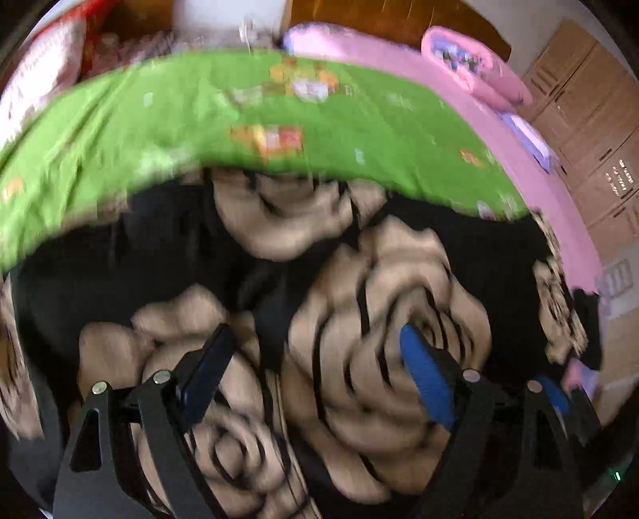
### What is the depth value of the pants at (380, 319)?
The camera is 4.7 in from the pants at (380, 319).

### From the spot at (169, 218), how far is the pants at (380, 319)?
Best guess: 4.7 in.

### Farther one, the spot at (266, 199) or the spot at (338, 150)?
I think the spot at (338, 150).

### Camera-to-spot at (332, 337) range?
The camera is 4.4 in from the spot at (332, 337).

### Estimate the distance between the camera and the spot at (206, 216).
I'd say 4.5 in.

### Which is nearer to us in this shot, the spot at (284, 464) or the spot at (169, 218)?
the spot at (284, 464)

### Along the viewing direction, how far away is the spot at (443, 441)?
3.9 in.

### Distance of the spot at (443, 441) relative to the spot at (284, 464)?
About 3.4 in, straight-line.

